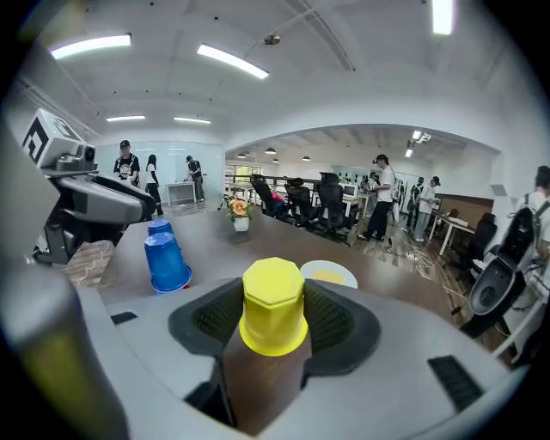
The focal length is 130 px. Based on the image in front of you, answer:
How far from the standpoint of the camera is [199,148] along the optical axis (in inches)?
162.16

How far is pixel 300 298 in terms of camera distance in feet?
0.283

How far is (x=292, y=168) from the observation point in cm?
484.8

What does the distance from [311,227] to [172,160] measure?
4.907 m

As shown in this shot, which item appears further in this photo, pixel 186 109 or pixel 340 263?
pixel 186 109

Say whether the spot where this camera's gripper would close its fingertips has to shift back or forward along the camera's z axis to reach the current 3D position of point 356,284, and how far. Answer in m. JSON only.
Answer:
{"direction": "forward", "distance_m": 0.176}

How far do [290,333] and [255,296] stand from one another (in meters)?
0.054

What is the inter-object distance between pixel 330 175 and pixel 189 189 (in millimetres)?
4559

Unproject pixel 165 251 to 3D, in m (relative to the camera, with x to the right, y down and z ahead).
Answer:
(-0.161, 0.050, 0.151)

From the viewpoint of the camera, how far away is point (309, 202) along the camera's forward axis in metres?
1.968

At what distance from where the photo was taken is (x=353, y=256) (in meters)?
0.428

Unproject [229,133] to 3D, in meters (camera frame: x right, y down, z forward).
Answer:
(-1.960, -3.473, 4.655)

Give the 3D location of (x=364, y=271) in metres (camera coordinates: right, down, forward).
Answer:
(0.282, 0.172, 0.348)

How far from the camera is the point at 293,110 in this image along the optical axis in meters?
2.524

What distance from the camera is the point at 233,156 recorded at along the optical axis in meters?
5.221

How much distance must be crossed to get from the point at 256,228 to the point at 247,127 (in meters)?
4.455

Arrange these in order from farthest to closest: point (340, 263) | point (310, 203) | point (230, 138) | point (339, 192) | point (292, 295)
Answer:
point (230, 138), point (310, 203), point (339, 192), point (340, 263), point (292, 295)

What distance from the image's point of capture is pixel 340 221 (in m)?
1.700

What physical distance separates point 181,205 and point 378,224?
5336 millimetres

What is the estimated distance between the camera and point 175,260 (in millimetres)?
166

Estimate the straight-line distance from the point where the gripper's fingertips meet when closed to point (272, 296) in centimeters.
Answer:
2.4

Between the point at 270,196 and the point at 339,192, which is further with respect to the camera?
the point at 270,196

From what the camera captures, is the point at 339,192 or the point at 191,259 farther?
the point at 339,192

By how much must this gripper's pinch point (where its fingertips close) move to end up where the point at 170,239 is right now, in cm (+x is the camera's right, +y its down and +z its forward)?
(-15.4, -1.9, 5.8)

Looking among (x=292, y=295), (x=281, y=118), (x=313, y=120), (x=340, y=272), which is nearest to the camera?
(x=292, y=295)

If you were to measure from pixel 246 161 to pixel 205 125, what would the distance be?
2.178m

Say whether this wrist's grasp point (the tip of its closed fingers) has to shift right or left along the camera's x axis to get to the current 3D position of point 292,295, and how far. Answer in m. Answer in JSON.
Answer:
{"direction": "right", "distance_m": 0.019}
